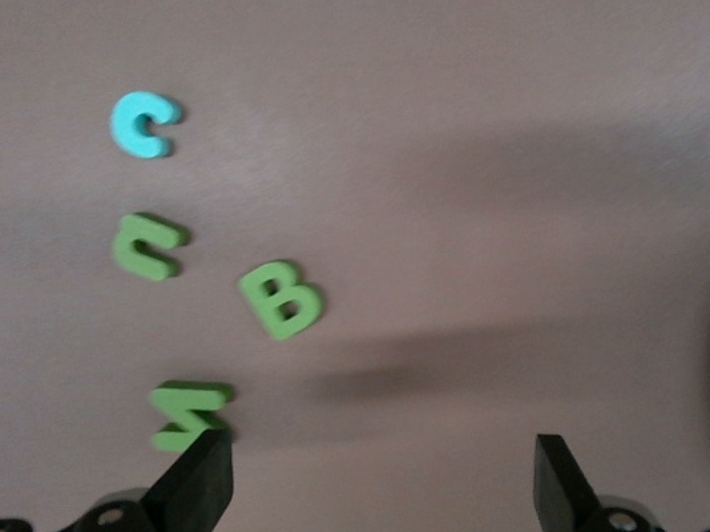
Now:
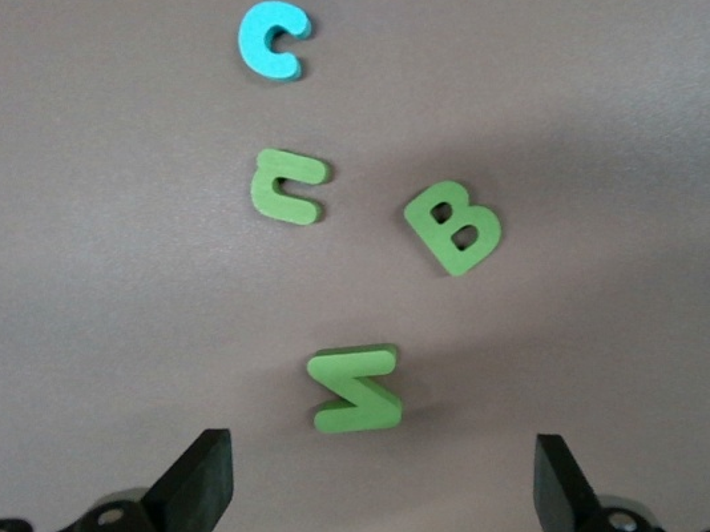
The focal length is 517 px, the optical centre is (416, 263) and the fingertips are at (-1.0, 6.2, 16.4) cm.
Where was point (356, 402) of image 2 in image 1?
[189, 428]
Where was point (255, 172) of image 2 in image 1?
[119, 233]
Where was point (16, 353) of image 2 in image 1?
out of view
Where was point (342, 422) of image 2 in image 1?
[176, 443]
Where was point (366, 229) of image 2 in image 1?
[209, 290]
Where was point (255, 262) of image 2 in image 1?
[113, 306]
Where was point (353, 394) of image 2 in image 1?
[187, 422]
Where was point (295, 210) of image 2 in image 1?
[150, 268]
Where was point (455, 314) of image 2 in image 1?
[276, 369]
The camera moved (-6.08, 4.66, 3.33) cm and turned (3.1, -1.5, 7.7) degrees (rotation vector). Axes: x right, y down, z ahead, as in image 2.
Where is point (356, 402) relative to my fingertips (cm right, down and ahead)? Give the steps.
In image 1: (189, 428)
Lens distortion: small
With the camera's turn undone = (189, 428) rotated by (-3.1, 1.5, -7.7) degrees = (227, 486)
Shift in x = 227 - 356 = -129 px
Pixels from centre = 227 - 416 = -189 px
Depth = (focal length · move right - pixels from centre · move ahead) / shift = (517 · (-6.08) - (-189) · 3.33) / (-129) = (-3143.36 - (-629.37)) / (-129) = -2513.99 / (-129) = 19.5 cm
Right of the camera = (x - centre x) · depth / focal length = (356 - 416) · 19.5 / 517 = -2.3 cm
Down from the camera = (y - centre y) · depth / focal length = (402 - 263) · 19.5 / 517 = 5.2 cm
From the fingertips = (right, down, depth) - fingertips = (-2.3, 5.2, 19.5) - (-1.0, 6.2, 16.4) = (-1.3, -1.0, 3.1) cm
Is that point where the fingertips would close? no
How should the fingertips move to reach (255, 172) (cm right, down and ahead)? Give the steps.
In image 1: (119, 233)
Lens distortion: small
With the camera's turn undone = (119, 233) rotated by (-3.1, 1.5, -7.7) degrees = (137, 300)
Shift in y = 300 - 172 = 128 px
Pixels from centre = 300 - 263 = 37 px
Depth = (focal length · move down - pixels from centre · move ahead) / shift = (517 · 4.66 - 37 · 3.33) / 128 = (2409.22 - 123.21) / 128 = 2286.01 / 128 = 17.9 cm
Right of the camera = (x - centre x) · depth / focal length = (255 - 416) · 17.9 / 517 = -5.6 cm
Down from the camera = (y - centre y) · depth / focal length = (172 - 263) · 17.9 / 517 = -3.2 cm
From the fingertips = (right, down, depth) - fingertips = (-5.6, -3.2, 17.9) - (-1.0, 6.2, 16.4) = (-4.6, -9.4, 1.5) cm
Is that point where the fingertips would close? no
